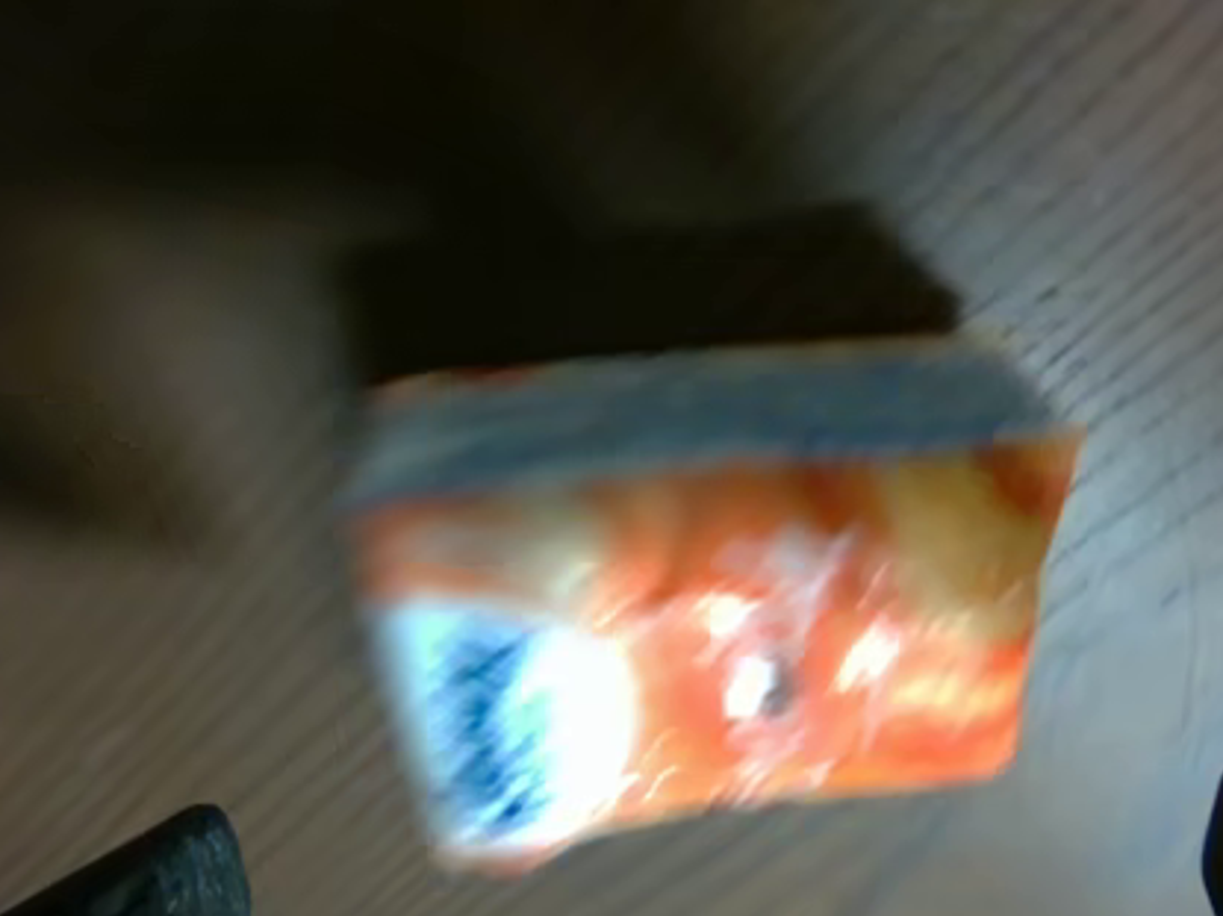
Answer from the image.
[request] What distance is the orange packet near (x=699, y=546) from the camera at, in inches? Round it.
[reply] Approximately 4 inches.
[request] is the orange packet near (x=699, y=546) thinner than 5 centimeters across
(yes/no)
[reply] No.
